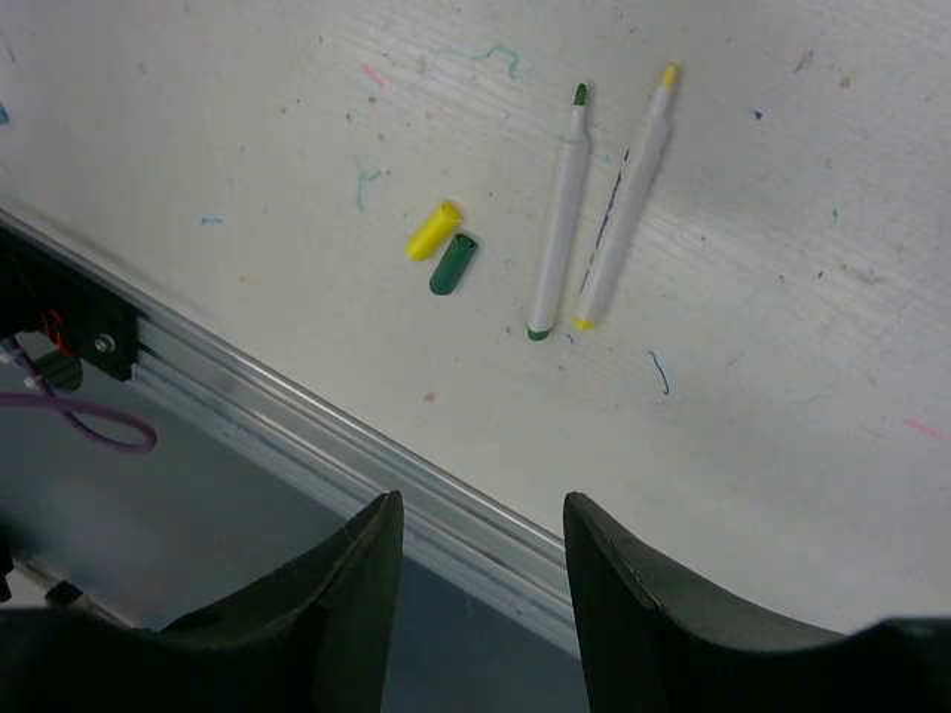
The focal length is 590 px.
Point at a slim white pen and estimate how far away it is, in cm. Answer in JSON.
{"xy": [639, 171], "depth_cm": 22.6}
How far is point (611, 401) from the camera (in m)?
0.292
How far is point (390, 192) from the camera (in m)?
0.279
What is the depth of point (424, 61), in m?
0.240
